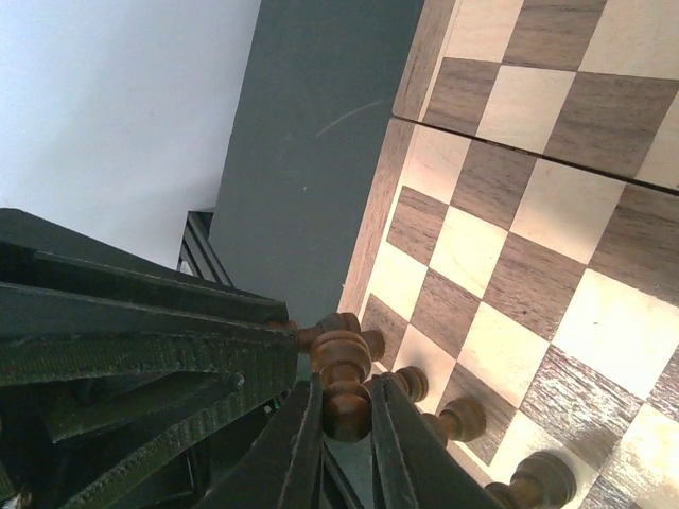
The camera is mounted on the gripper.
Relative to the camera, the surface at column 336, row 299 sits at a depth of 11 inches.
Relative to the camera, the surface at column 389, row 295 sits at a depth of 8 inches.
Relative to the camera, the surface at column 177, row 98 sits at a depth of 18 inches.
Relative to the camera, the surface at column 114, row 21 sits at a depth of 16 inches.
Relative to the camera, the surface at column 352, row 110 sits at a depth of 11 inches.
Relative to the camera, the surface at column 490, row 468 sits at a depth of 6 inches.
